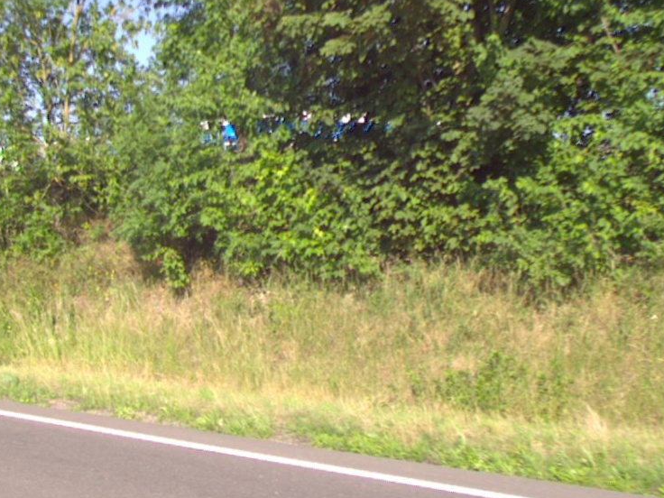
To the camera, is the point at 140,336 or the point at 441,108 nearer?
the point at 441,108

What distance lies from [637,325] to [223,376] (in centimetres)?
438

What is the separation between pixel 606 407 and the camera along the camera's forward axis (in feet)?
28.0

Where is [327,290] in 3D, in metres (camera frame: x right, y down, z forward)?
(-0.10, 0.53, 12.03)

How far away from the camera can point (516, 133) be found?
34.6 feet

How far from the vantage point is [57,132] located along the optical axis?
54.2 ft

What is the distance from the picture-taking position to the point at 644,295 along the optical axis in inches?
394

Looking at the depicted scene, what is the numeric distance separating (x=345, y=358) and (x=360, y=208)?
2.25 m

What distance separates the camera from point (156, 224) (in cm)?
1318

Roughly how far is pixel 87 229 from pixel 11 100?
383 centimetres

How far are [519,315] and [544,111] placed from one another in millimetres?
2211

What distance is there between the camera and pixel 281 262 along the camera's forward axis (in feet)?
41.9

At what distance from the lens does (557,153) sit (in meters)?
11.2

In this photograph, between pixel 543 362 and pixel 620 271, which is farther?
pixel 620 271

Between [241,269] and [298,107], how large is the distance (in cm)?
228

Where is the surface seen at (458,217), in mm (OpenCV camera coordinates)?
(1420, -356, 10875)

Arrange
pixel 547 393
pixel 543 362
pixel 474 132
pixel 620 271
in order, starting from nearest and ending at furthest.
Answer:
1. pixel 547 393
2. pixel 543 362
3. pixel 620 271
4. pixel 474 132

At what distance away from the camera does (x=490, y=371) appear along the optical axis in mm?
9163

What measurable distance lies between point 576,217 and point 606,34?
7.46 feet

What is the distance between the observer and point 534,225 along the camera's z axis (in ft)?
35.2

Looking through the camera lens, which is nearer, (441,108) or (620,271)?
(620,271)

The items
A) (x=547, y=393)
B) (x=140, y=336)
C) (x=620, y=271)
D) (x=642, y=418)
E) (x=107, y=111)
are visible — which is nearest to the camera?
(x=642, y=418)

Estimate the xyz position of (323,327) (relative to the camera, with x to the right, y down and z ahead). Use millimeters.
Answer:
(-134, 938, 11119)
